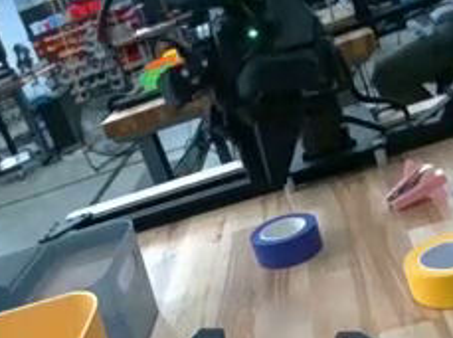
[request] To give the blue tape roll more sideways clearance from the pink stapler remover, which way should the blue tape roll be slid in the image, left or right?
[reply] Left
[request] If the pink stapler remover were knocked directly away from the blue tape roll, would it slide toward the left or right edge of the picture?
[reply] Right
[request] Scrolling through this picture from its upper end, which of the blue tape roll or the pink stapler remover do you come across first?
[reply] The pink stapler remover
